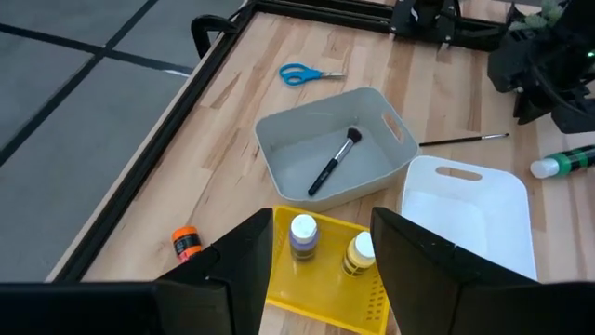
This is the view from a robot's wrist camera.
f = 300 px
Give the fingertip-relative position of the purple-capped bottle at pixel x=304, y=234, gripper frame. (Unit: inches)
0.2 in to the left / 4.5 in down / 6.9 in forward.

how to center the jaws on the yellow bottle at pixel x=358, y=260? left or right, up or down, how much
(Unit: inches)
2.0 in to the right / 5.5 in down.

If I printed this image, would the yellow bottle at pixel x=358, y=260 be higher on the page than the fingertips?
No.

